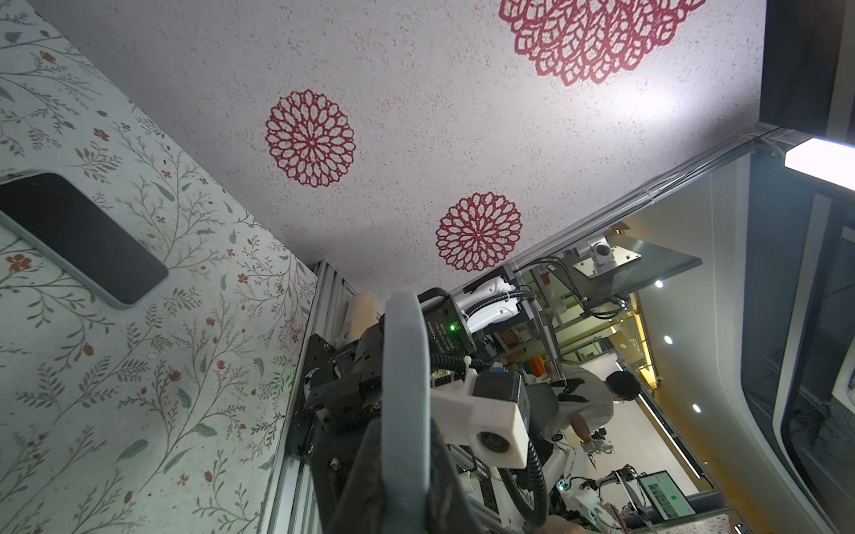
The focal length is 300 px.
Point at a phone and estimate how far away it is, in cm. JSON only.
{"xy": [58, 206], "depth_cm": 31.2}
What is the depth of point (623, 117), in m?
0.59
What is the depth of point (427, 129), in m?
0.58
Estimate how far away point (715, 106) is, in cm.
59.4
